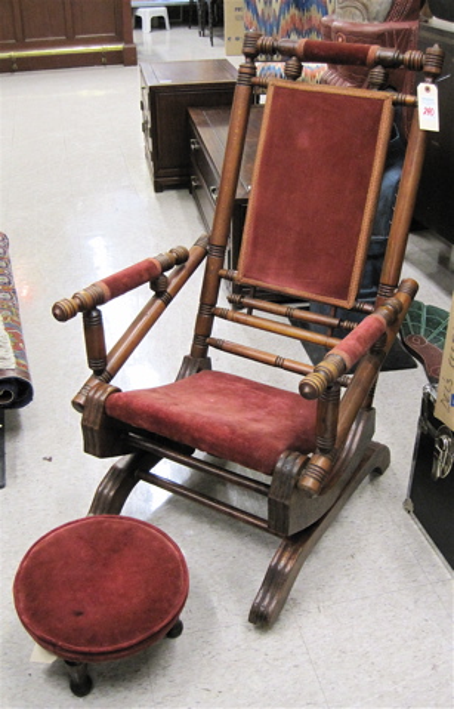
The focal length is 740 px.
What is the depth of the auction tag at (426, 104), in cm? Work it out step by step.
Opposite edges: (426, 82), (429, 132)
True size ≈ 11.6 cm
Size in the image = √((429 - 426)² + (132 - 82)²) = 50 px
Distance from the camera = focal length · true size / size in the image = 740 · 11.6 / 50 = 171.7 cm
